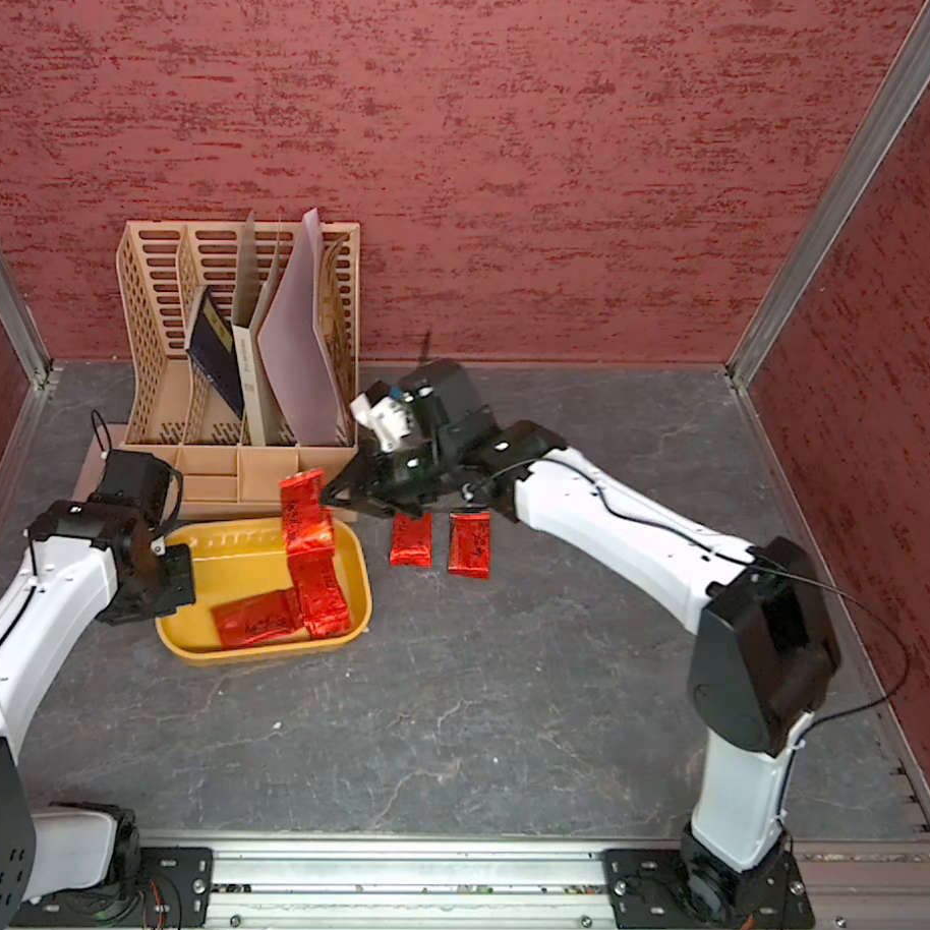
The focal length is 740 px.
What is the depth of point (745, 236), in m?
1.080
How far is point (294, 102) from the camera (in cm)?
91.5
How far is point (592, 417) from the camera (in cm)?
117.4
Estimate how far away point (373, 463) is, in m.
0.753
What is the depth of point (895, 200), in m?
0.930
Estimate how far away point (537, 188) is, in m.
1.014
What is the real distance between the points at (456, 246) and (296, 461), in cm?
40.1
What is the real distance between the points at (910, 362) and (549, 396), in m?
0.471
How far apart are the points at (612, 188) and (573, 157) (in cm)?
7.9
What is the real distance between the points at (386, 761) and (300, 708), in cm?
11.7
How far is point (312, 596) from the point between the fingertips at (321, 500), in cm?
14.1
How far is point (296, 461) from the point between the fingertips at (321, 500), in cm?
18.1
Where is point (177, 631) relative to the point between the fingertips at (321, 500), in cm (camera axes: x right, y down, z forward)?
-17.0, 15.7, 3.6
